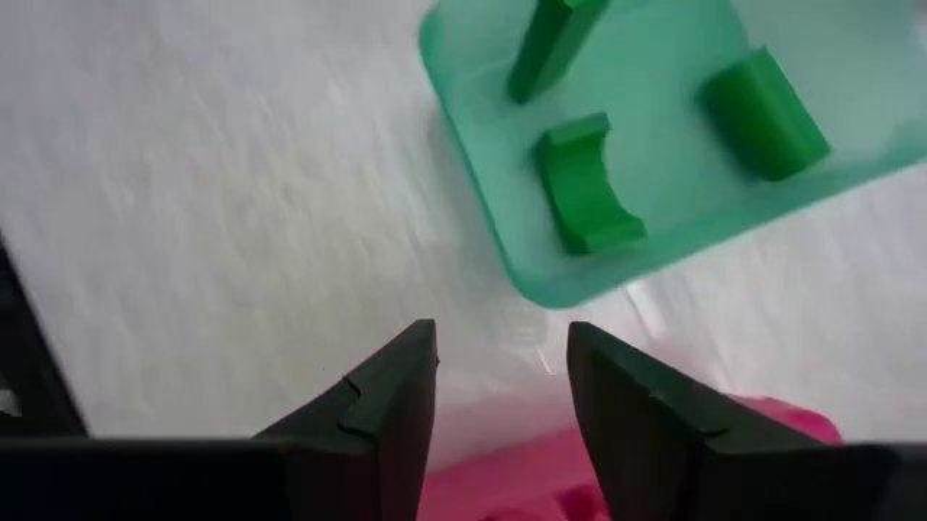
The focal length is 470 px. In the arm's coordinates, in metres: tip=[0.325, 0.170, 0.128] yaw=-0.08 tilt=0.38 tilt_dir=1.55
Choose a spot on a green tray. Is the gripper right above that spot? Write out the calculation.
Green tray: pixel (478, 159)
Going straight down, the gripper lands at: (489, 302)
Gap right in the picture ≈ -0.006 m
Gap up in the picture ≈ 0.075 m
Picture right, in the arm's axes = (cos(yaw), sin(yaw)) = (cos(-0.08), sin(-0.08)) = (0.997, -0.080)
Picture up, in the arm's axes = (-sin(yaw), cos(yaw)) = (0.080, 0.997)
Move = gap right × picture right + gap up × picture up = -0.006 × (0.997, -0.080) + 0.075 × (0.080, 0.997) = (0.000, 0.075) m
New position = tip + move = (0.325, 0.170) + (0.000, 0.075) = (0.325, 0.245) m
Length of the move = √(0.000² + 0.075²) = 0.075 m
Lined up (within 0.02 m)? 0.075 ≥ 0.02, so no
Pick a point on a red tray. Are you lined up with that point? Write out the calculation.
Red tray: pixel (516, 489)
Going straight down, the gripper lands at: (489, 302)
Gap right in the picture ≈ 0.011 m
Gap up in the picture ≈ -0.075 m
Picture right, in the arm's axes = (cos(yaw), sin(yaw)) = (cos(-0.08), sin(-0.08)) = (0.997, -0.080)
Picture up, in the arm's axes = (-sin(yaw), cos(yaw)) = (0.080, 0.997)
Move = gap right × picture right + gap up × picture up = 0.011 × (0.997, -0.080) + (-0.075) × (0.080, 0.997) = (0.005, -0.076) m
New position = tip + move = (0.325, 0.170) + (0.005, -0.076) = (0.330, 0.094) m
Length of the move = √(0.005² + (-0.076)²) = 0.076 m
Lined up (within 0.02 m)? 0.076 ≥ 0.02, so no
